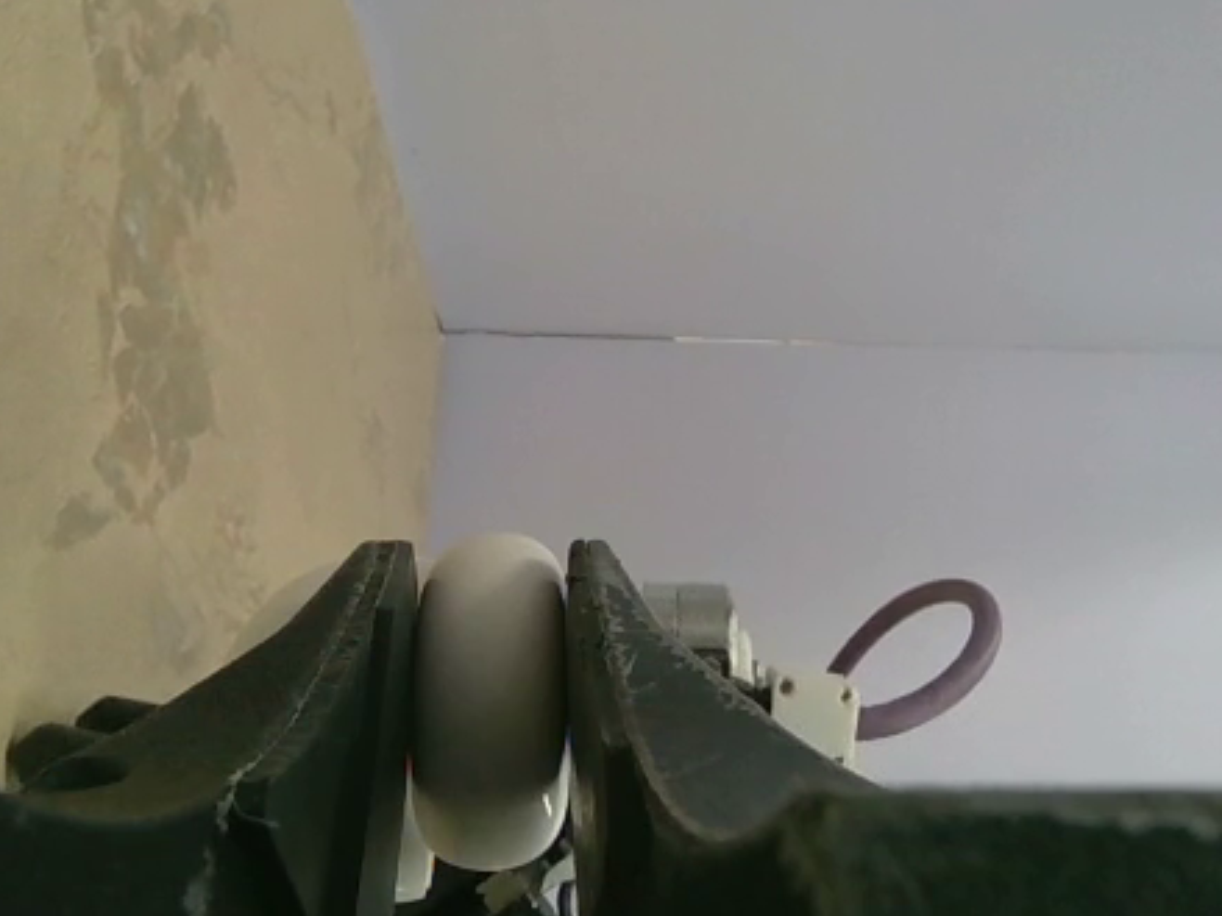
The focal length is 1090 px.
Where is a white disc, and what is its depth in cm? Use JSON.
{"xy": [491, 705], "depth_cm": 12.6}
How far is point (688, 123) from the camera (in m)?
0.699
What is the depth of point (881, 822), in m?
0.032
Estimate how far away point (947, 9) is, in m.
0.599
